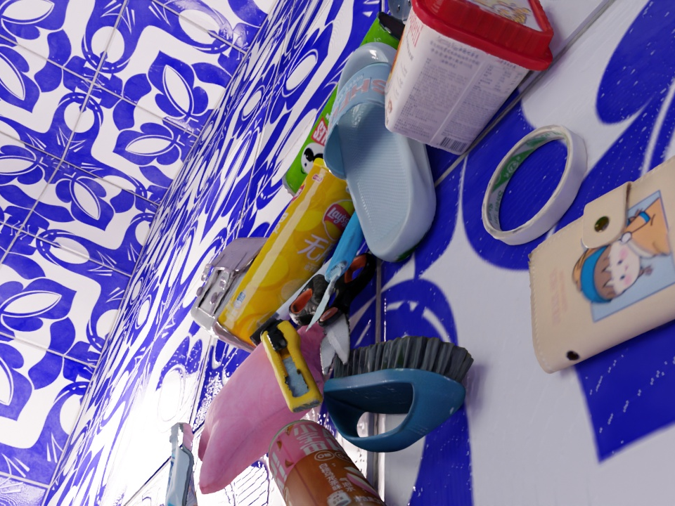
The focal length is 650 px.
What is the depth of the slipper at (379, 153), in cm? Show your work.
Edges: (349, 56), (410, 252)
Actual size across the line of sight ≈ 19.6 cm
Size in pixels = √((410 - 349)² + (252 - 56)²) = 205 px
Distance = focal length × actual size / size in pixels = 650 × 19.6 / 205 = 62.1 cm
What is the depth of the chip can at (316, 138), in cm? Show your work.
Edges: (395, 17), (291, 193)
Actual size across the line of sight ≈ 23.8 cm
Size in pixels = √((395 - 291)² + (193 - 17)²) = 204 px
Distance = focal length × actual size / size in pixels = 650 × 23.8 / 204 = 75.8 cm
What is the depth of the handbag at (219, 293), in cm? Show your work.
Edges: (243, 237), (230, 345)
Actual size across the line of sight ≈ 14.3 cm
Size in pixels = √((243 - 230)² + (345 - 237)²) = 109 px
Distance = focal length × actual size / size in pixels = 650 × 14.3 / 109 = 85.3 cm
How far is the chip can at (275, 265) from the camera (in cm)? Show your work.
Edges: (340, 178), (239, 339)
Actual size across the line of sight ≈ 21.1 cm
Size in pixels = √((340 - 239)² + (339 - 178)²) = 190 px
Distance = focal length × actual size / size in pixels = 650 × 21.1 / 190 = 72.2 cm
